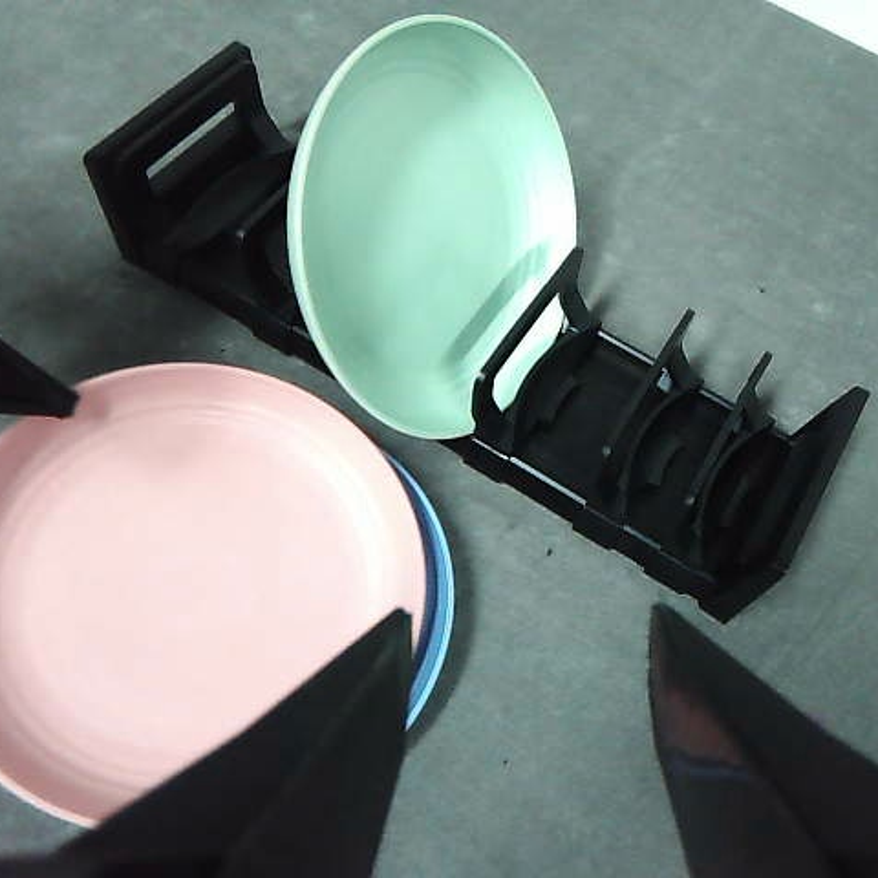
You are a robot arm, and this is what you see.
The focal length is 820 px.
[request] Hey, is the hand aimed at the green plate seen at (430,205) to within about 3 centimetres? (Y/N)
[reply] N
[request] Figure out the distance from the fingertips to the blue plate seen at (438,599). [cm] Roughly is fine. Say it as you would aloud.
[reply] twenty-nine centimetres
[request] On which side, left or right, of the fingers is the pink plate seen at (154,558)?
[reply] left
